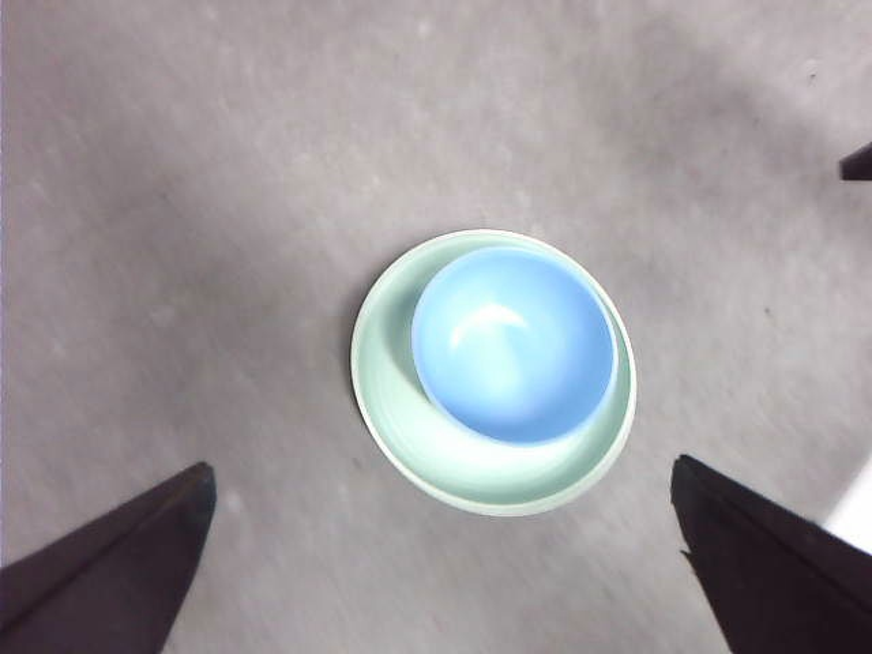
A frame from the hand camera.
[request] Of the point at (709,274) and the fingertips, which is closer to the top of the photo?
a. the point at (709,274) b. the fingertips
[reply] a. the point at (709,274)
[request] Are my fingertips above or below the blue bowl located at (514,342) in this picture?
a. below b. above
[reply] a. below
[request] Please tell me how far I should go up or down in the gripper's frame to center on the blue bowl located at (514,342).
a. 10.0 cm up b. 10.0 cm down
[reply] b. 10.0 cm down
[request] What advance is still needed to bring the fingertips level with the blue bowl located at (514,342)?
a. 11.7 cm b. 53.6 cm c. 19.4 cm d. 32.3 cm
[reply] d. 32.3 cm
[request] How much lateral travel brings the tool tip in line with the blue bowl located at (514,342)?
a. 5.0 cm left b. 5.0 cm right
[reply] b. 5.0 cm right
